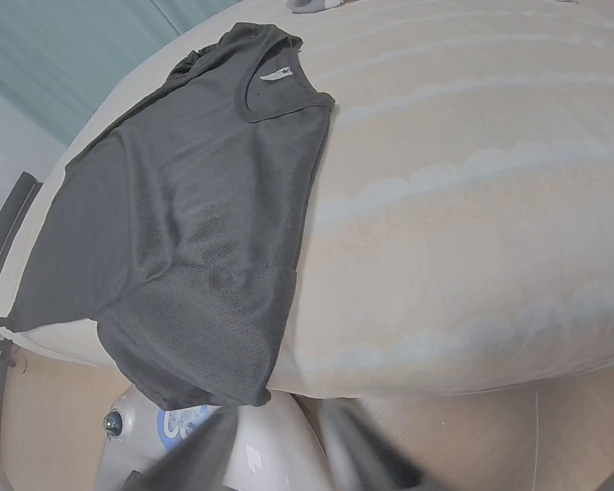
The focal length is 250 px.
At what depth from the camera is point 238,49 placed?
325mm

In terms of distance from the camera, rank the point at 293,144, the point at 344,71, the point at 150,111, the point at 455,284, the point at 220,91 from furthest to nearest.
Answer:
the point at 150,111 > the point at 220,91 > the point at 344,71 > the point at 293,144 > the point at 455,284

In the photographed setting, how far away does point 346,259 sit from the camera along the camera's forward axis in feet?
0.39

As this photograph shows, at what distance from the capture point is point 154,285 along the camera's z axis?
0.462ft

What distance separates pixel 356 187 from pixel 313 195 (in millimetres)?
25

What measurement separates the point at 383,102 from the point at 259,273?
14.6 centimetres

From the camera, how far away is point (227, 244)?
13.9 cm

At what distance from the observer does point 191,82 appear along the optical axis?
0.34 meters

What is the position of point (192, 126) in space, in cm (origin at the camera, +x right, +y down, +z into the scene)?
(-12.1, -13.3, 24.5)

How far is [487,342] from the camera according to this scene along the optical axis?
0.302 feet

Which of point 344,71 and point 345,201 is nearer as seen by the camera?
point 345,201

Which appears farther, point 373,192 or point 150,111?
point 150,111

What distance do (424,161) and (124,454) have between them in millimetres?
511

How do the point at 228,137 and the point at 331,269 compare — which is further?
the point at 228,137

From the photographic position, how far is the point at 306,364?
4.53 inches

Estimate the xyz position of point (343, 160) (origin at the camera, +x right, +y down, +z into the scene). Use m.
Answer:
(0.022, -0.051, 0.149)

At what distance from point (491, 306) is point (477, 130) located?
0.10 metres

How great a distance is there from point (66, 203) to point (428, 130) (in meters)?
0.58

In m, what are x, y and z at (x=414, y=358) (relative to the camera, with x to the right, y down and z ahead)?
(0.049, 0.049, 0.101)

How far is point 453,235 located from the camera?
107 millimetres

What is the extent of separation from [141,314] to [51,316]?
223 millimetres

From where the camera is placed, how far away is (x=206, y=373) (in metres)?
0.11

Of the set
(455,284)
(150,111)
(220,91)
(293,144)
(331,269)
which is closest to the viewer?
(455,284)
